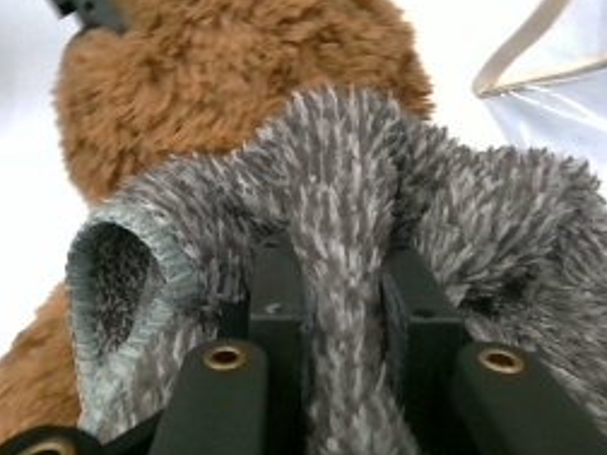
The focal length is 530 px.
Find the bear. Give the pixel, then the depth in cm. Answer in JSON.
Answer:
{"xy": [227, 56], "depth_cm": 17.3}

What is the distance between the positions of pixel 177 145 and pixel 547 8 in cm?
17.6

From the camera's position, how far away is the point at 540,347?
0.094 m

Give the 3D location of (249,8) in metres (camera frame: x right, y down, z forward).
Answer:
(-0.018, -0.073, 0.175)

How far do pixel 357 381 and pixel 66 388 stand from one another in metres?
0.100

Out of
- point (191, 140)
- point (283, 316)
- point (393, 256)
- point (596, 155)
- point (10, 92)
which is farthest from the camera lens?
point (10, 92)

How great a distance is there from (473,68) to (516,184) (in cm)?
23.6

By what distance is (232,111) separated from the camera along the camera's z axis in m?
0.171

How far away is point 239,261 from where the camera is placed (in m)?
0.096

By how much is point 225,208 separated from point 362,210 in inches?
1.02

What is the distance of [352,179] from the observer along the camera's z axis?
0.325 ft

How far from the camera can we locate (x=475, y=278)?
9.7 cm

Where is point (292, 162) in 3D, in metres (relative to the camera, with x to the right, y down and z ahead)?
(-0.002, -0.014, 0.111)

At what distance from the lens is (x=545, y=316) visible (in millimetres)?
98

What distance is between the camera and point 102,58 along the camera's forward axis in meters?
0.175

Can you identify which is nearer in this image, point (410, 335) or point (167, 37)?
point (410, 335)

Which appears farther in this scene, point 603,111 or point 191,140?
point 603,111

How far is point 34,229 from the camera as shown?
0.854 feet

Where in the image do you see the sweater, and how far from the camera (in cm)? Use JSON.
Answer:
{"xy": [504, 237], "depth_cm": 9.8}
